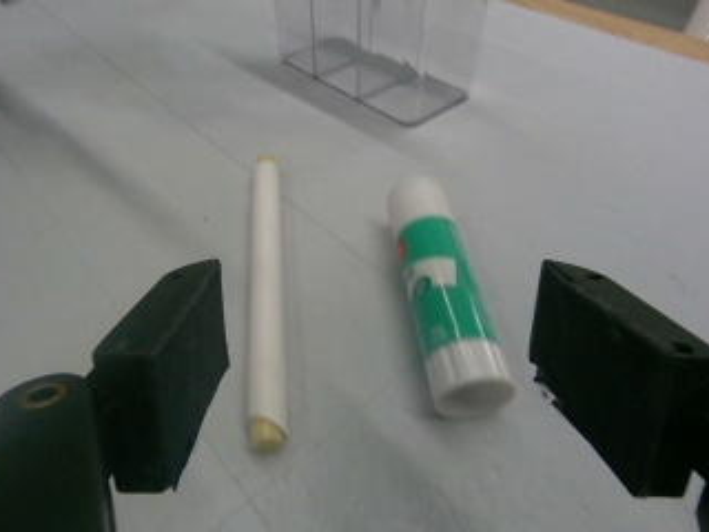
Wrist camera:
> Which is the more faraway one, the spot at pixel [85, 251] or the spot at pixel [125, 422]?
The spot at pixel [85, 251].
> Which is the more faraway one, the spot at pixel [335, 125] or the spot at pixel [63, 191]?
The spot at pixel [335, 125].
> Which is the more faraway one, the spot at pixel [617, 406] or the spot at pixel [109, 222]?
The spot at pixel [109, 222].
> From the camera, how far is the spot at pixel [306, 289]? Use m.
0.194 m.
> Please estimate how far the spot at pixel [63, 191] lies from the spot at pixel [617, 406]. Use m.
0.254 m.
